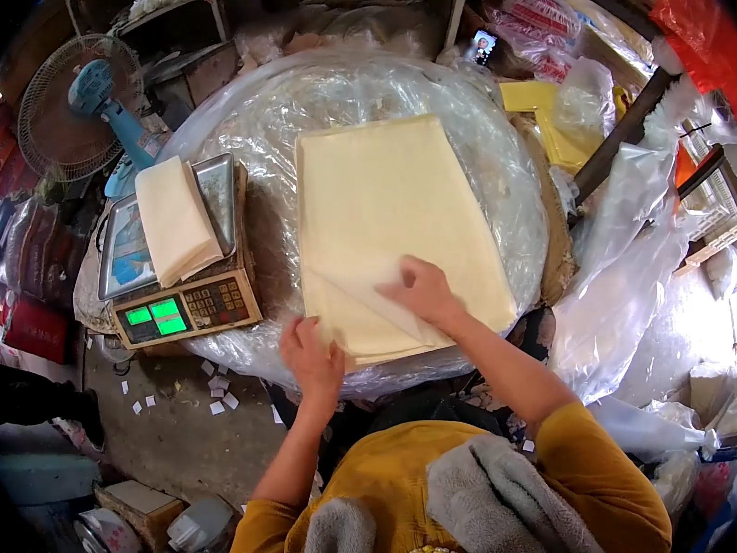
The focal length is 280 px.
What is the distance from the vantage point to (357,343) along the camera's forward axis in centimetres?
44.9

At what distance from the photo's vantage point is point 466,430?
0.356m

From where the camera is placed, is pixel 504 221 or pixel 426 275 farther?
pixel 504 221

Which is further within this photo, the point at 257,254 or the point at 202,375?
the point at 202,375

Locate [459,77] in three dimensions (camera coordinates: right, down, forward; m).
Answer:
(0.244, -0.546, 0.608)

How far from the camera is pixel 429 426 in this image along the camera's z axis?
0.387 meters

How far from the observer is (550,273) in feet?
1.568

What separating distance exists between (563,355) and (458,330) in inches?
19.63

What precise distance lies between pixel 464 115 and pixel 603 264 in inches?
19.50

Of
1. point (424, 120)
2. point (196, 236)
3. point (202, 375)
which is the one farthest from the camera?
point (202, 375)

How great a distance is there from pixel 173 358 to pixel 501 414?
3.433 feet

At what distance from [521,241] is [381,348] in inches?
13.18

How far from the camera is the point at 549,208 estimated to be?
46.6 cm

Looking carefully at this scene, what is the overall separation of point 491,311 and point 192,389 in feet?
3.258

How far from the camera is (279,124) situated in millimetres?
617

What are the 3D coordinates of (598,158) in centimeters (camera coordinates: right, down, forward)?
(42.9, -22.1, 36.5)

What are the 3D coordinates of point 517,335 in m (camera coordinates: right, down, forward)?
(0.306, 0.124, 0.520)

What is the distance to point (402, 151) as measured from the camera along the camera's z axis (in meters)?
0.552

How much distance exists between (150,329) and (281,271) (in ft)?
0.953

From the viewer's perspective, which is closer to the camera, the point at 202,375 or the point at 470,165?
the point at 470,165

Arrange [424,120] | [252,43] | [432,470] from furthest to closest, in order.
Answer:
[252,43] → [424,120] → [432,470]

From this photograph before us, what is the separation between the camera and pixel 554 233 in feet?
1.494

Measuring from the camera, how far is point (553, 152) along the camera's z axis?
1.563 feet
